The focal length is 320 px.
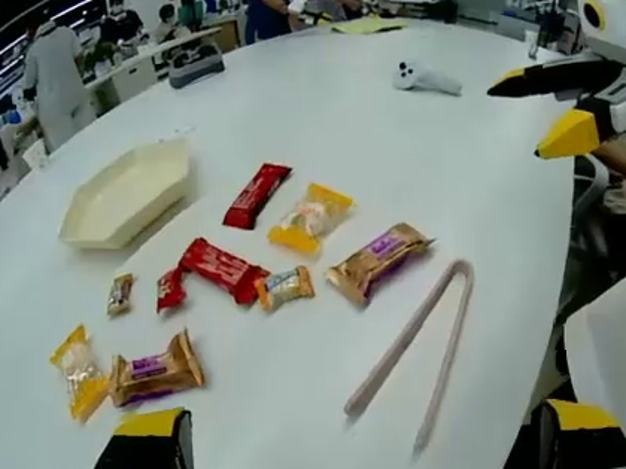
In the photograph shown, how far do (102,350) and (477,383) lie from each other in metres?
0.299

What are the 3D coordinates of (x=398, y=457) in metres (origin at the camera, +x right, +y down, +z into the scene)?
(0.045, 0.126, 0.141)

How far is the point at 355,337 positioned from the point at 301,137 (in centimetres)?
29.7

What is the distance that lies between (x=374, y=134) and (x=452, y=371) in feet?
1.040

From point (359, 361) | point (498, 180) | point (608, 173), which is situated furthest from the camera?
point (608, 173)

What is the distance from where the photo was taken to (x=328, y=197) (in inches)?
11.27

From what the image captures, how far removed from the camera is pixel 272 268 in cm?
25.8

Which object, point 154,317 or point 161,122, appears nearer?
point 154,317

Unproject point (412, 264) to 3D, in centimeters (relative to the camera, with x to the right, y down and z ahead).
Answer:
(7.8, 2.3, 24.0)

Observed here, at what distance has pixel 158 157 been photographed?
1.373 ft

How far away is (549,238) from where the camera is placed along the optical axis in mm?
238

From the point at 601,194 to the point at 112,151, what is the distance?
1199mm

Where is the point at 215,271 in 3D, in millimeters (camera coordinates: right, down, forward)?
(-80, 29, 246)

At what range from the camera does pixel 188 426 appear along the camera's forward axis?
93 millimetres

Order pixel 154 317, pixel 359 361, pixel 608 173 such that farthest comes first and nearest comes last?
1. pixel 608 173
2. pixel 154 317
3. pixel 359 361

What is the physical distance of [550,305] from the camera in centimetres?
19.0

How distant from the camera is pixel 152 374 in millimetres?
179

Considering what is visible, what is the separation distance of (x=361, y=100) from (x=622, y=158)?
2.579 ft

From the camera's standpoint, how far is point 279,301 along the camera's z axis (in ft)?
0.753

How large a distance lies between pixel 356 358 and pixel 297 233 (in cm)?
11.7

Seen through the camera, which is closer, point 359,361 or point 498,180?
point 359,361

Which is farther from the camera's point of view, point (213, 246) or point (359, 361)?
point (213, 246)

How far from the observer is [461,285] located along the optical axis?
0.219 meters
